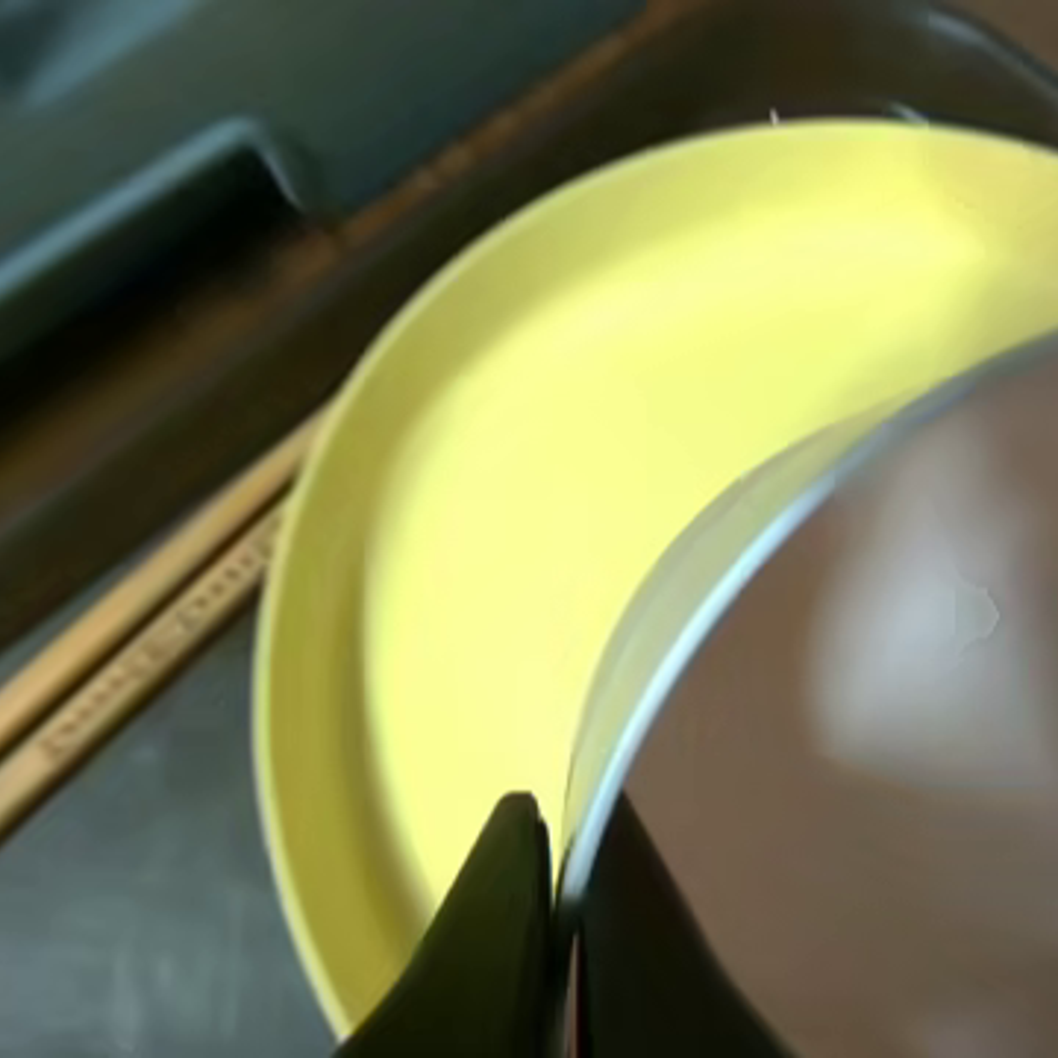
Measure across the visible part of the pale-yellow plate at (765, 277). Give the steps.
Actual span ≈ 16.1 cm
Edge pixels: (260, 756), (1029, 147)
Span in pixels = sqrt((1029 - 260)^2 + (756 - 147)^2) = 981 px
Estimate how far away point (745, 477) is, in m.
0.160
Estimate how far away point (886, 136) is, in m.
0.166
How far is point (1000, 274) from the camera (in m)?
0.169
